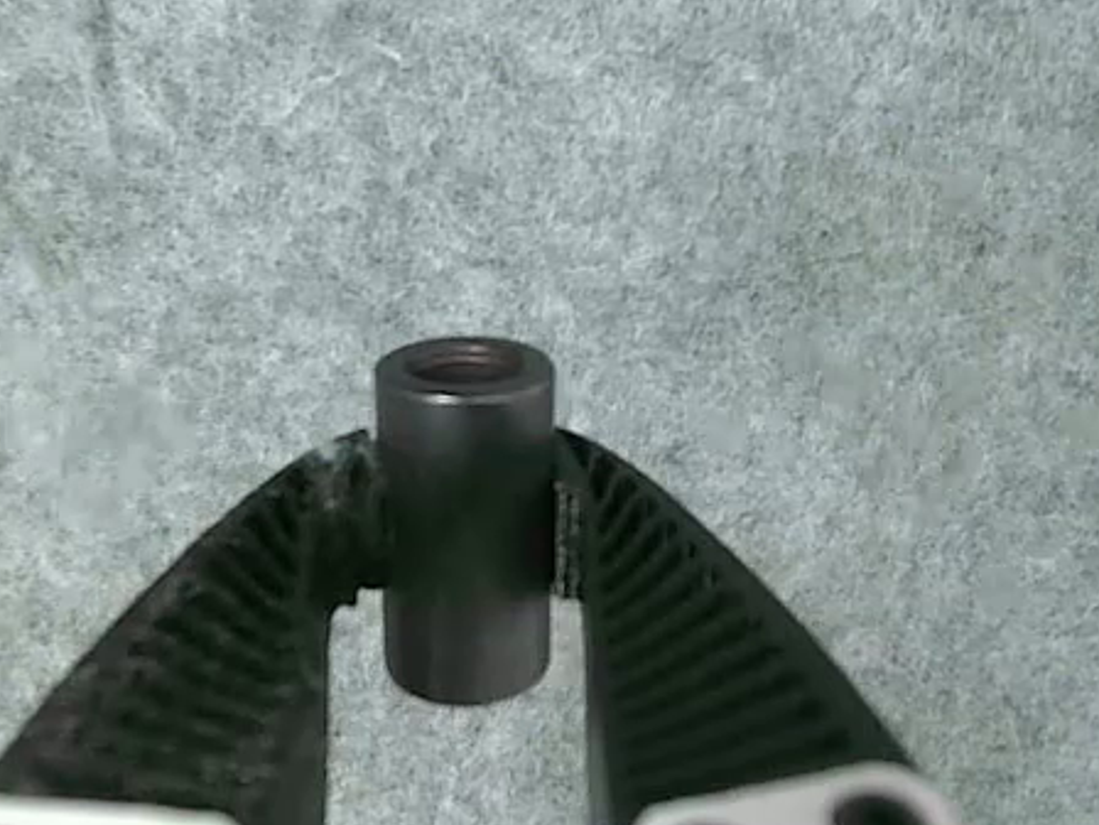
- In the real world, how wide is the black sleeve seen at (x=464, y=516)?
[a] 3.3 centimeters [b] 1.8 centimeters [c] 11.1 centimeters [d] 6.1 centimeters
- [b]
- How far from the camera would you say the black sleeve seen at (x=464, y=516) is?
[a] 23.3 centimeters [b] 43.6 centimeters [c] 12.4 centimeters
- [c]
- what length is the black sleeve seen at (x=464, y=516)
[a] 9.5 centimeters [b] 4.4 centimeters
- [b]
